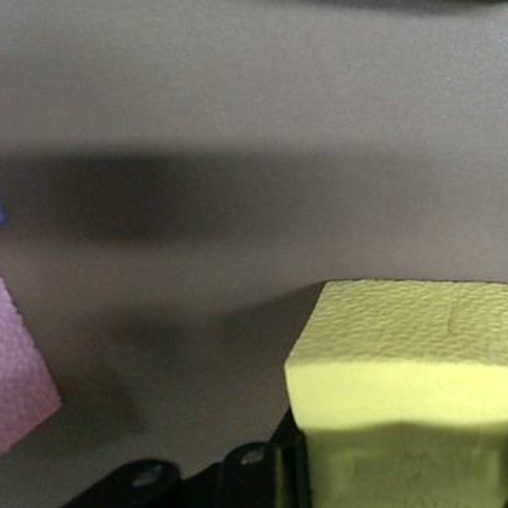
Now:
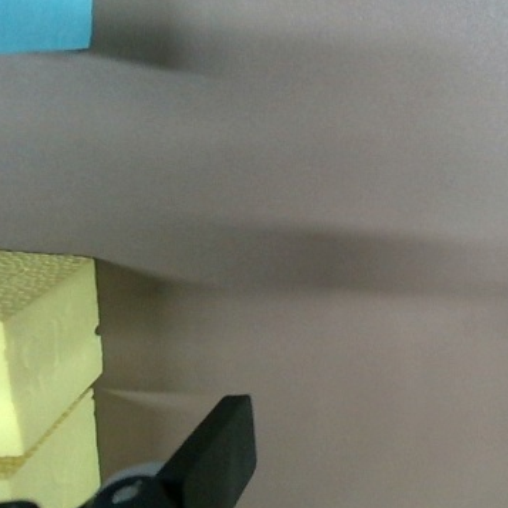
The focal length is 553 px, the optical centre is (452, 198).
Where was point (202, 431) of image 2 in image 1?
on the gripper
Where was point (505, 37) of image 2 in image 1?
out of view
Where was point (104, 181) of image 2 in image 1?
out of view
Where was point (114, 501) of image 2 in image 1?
on the gripper
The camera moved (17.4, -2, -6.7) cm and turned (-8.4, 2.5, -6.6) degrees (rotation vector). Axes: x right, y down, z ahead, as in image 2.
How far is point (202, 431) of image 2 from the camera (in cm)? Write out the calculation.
In image 1: it moves with the camera, so can't triangulate
Depth: about 12.6 cm
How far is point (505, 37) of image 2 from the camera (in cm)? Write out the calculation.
In image 1: out of view, so can't triangulate
Depth: about 23.6 cm
